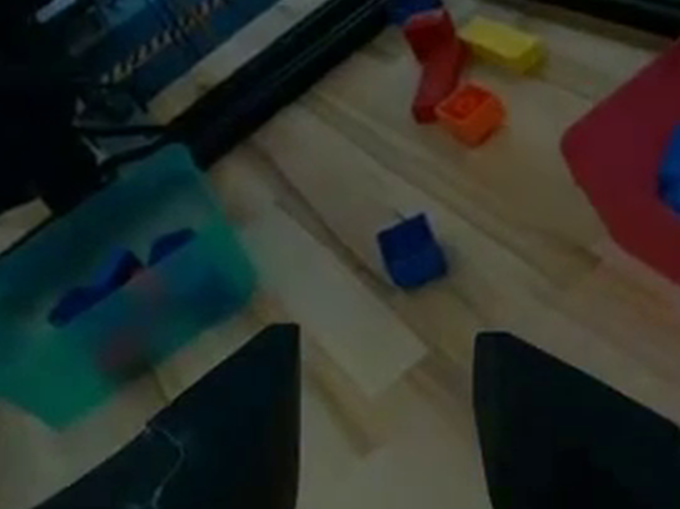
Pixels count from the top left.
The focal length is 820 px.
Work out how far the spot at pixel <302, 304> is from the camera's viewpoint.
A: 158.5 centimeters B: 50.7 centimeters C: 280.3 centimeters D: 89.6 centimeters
B
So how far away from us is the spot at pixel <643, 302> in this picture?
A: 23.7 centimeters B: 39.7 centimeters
B
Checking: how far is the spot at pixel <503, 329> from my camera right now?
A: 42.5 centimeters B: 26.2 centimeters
A
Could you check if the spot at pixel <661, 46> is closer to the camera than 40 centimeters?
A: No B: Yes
A
